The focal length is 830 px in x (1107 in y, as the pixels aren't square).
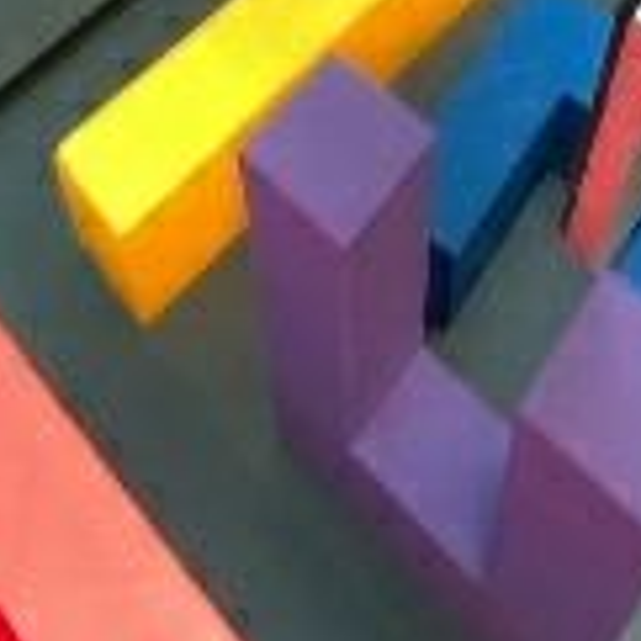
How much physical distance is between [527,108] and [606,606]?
0.466 feet

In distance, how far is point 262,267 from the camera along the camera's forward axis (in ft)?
0.642

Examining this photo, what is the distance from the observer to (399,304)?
197 millimetres

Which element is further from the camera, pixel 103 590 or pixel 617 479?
pixel 103 590

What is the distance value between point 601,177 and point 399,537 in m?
0.116

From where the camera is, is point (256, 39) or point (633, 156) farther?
point (256, 39)

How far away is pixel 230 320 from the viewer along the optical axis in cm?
27.5

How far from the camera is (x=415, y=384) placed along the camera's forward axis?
0.728 feet

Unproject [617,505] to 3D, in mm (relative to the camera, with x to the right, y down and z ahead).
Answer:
(49, 23, 139)

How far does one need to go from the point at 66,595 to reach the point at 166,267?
0.100m

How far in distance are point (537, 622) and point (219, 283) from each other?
0.137 meters

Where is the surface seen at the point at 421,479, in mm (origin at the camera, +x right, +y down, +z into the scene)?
(25, 29, 211)

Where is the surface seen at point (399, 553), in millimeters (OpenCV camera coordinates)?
(22, 47, 234)

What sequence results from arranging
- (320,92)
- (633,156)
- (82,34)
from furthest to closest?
(82,34), (320,92), (633,156)

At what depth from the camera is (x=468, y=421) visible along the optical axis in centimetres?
21.7

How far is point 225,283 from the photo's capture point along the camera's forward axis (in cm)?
28.1

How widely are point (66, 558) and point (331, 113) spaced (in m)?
0.092

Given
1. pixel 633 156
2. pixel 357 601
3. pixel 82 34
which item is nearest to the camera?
pixel 633 156

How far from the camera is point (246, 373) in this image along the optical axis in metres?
0.266

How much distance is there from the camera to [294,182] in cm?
16.8

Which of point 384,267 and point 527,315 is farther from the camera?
point 527,315

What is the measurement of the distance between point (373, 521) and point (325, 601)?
21mm

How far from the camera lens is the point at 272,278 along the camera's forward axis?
19.4 cm
